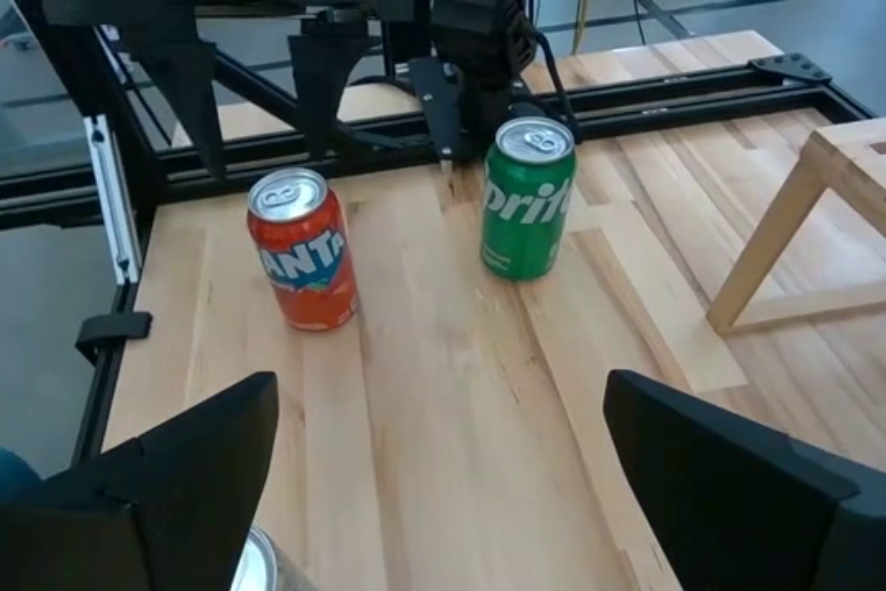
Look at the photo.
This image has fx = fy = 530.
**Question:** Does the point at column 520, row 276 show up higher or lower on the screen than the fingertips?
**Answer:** higher

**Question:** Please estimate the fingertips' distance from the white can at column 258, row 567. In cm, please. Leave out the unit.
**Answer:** 13.8

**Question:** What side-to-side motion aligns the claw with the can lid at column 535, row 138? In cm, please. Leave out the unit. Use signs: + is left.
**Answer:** -8.7

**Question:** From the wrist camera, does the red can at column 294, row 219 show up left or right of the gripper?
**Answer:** left

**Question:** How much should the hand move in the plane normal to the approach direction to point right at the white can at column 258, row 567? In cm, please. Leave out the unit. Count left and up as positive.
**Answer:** (6.3, -10.9)

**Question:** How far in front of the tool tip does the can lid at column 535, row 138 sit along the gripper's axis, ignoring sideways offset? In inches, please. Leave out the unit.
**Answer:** 11.7

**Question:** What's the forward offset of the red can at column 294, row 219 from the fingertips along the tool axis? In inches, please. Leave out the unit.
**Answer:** 9.8

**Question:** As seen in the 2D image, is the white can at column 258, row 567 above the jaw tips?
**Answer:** no

